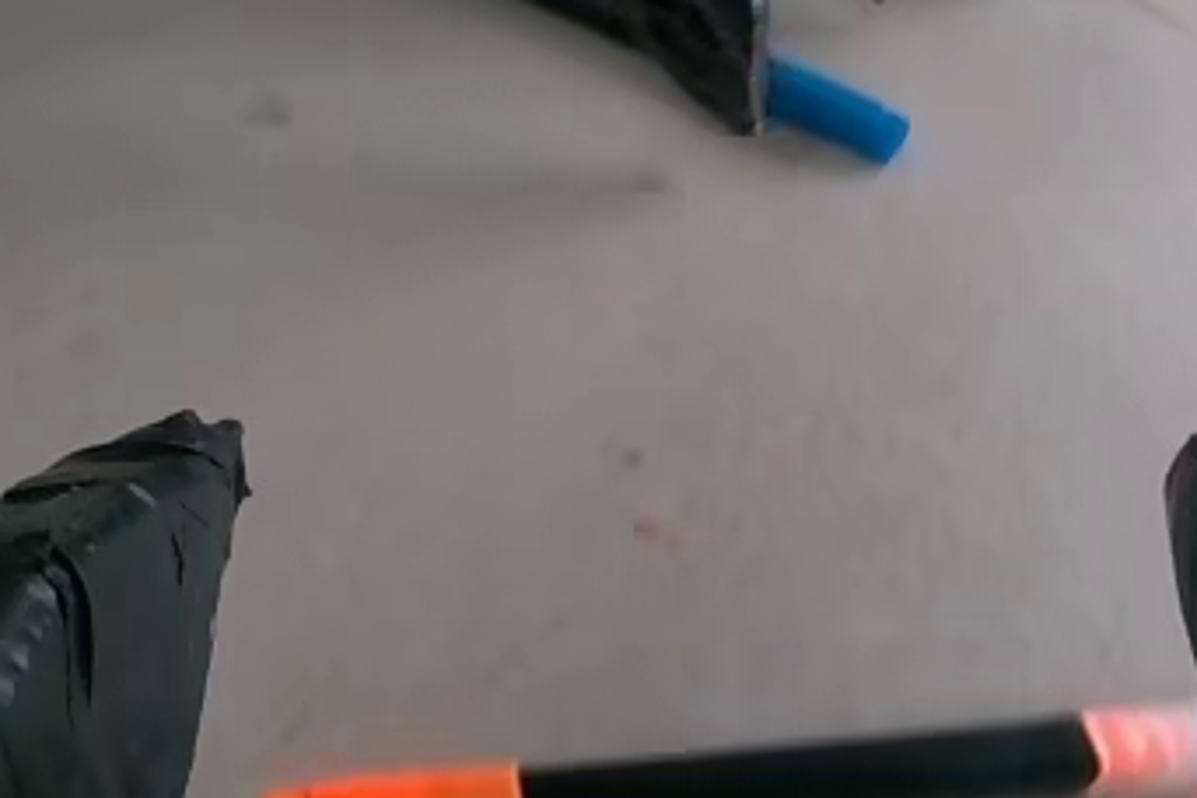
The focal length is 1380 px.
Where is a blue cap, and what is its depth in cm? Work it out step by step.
Position in the image: (810, 99)
Edge pixels: (769, 84), (904, 142)
Apparent size = √((904 - 769)² + (142 - 84)²) = 147 px
Physical size ≈ 2.8 cm
Depth = focal length × physical size / apparent size = 1380 × 2.8 / 147 = 26.3 cm
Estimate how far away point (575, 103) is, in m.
0.264
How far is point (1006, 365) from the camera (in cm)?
23.1
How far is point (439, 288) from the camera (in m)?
0.227
